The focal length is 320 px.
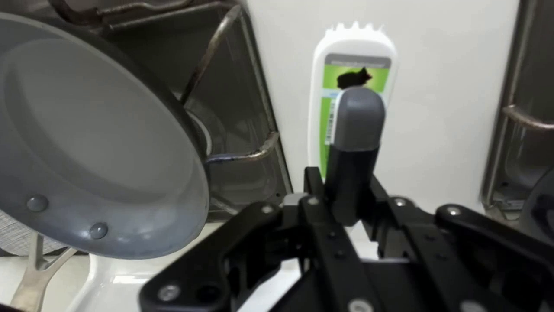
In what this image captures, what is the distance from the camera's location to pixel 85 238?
29.2 cm

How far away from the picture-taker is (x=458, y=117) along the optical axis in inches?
9.63

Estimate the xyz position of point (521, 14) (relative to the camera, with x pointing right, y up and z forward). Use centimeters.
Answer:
(15.1, 8.9, 19.9)

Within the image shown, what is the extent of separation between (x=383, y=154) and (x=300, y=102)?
0.086 meters

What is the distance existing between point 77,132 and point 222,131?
122 millimetres

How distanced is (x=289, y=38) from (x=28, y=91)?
202 millimetres

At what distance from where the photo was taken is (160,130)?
25.0cm

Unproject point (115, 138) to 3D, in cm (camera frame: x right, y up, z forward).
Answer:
(-13.9, 1.5, 27.0)

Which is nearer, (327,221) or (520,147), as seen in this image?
(327,221)

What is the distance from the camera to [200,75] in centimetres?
21.7

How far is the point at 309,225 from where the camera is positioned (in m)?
0.105

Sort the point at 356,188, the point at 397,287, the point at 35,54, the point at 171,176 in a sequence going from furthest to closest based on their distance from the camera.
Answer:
the point at 171,176, the point at 35,54, the point at 356,188, the point at 397,287

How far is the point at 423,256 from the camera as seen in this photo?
8.9 centimetres

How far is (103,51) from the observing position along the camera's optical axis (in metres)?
0.168

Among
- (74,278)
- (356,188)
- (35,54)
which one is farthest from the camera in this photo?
(74,278)

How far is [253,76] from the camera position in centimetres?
25.0

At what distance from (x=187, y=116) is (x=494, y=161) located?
0.245 meters

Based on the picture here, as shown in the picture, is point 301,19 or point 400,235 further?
point 301,19

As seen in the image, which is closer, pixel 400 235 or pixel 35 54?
pixel 400 235

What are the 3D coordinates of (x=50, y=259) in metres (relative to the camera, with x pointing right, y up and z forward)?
(-0.231, -0.104, 0.322)

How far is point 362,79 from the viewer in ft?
0.494

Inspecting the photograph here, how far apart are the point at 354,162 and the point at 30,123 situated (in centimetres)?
27.0

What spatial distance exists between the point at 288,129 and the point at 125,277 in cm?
32.1
